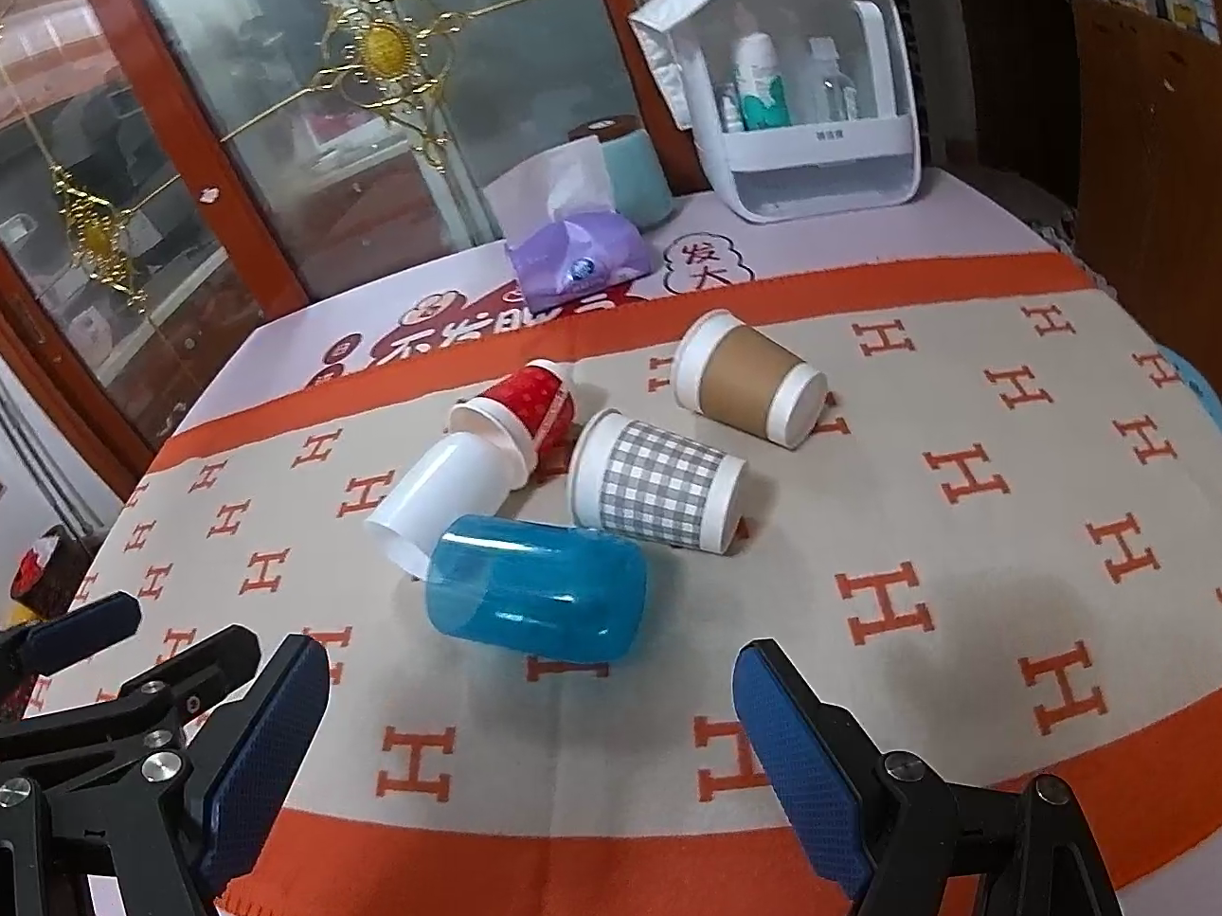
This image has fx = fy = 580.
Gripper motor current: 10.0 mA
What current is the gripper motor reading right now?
10.0 mA

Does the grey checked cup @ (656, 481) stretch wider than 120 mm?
No.

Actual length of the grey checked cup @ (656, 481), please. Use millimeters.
95

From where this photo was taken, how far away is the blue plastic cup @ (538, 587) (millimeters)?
288

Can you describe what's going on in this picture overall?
Several cups lie on their sides on a beige and orange cloth patterned with the letter H, with gripper jaws reaching in from the bottom of the view. Behind them are a purple tissue pack, a teal roll and a clear-fronted white case holding bottles. Glass panels with reddish-brown frames and gold ornaments stand at the back.

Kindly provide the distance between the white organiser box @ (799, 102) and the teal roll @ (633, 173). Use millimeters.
219

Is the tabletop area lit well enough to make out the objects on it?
Yes, the tabletop is evenly lit and the objects on it are easy to make out.

